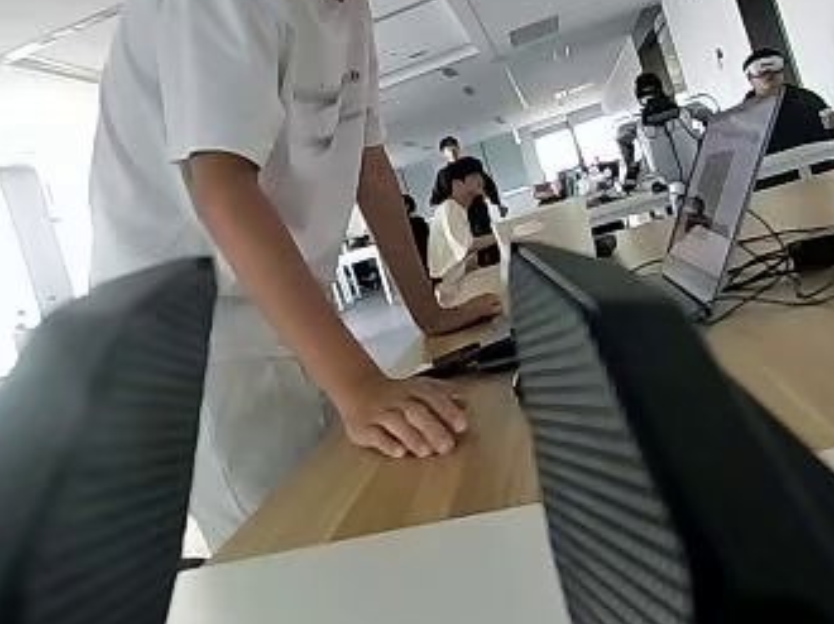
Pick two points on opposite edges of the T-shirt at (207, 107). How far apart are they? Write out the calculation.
Actual size ≈ 33.3 cm
Edges: (105, 71), (360, 162)
Size in pixels = sqrt((360 - 105)^2 + (162 - 71)^2) = 271 px
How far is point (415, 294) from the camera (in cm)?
113.8
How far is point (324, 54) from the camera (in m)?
0.90
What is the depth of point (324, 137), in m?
0.93
